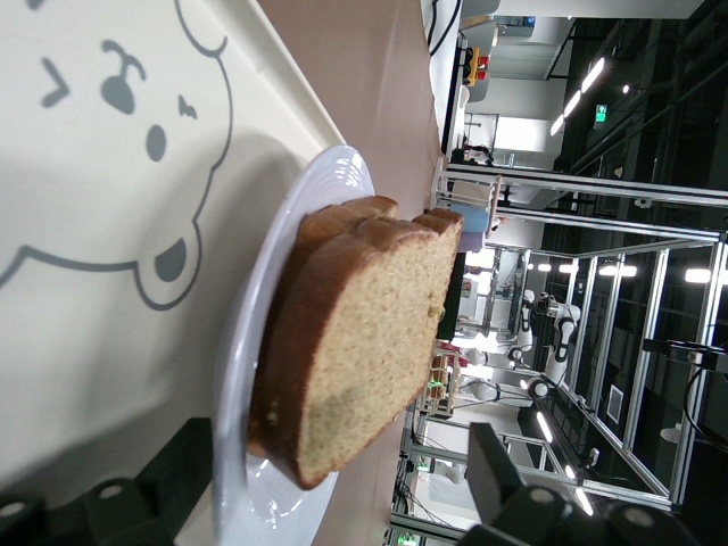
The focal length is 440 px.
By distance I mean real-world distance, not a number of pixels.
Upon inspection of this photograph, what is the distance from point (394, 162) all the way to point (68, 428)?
1.633ft

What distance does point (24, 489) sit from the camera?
0.107m

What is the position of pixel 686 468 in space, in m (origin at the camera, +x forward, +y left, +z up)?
(1.799, -1.312, -0.782)

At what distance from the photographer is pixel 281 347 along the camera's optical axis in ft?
0.495

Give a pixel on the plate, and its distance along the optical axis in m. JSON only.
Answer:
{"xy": [256, 341], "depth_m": 0.143}

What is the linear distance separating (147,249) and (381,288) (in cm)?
8.4

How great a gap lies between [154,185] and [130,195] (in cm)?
1.0

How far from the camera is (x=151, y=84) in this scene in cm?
12.8

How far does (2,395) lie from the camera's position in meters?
0.098

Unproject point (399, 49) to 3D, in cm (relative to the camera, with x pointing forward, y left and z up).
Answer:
(49.1, -3.6, 25.6)

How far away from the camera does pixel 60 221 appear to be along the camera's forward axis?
0.347ft

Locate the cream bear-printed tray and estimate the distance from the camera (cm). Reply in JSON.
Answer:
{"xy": [91, 228], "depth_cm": 11.5}

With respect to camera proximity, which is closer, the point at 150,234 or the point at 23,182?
the point at 23,182

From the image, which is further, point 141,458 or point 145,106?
point 141,458

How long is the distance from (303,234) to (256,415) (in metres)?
0.069

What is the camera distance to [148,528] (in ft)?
0.291

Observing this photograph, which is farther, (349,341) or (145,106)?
(349,341)

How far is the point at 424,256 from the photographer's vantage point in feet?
0.688

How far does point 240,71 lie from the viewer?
0.174 m
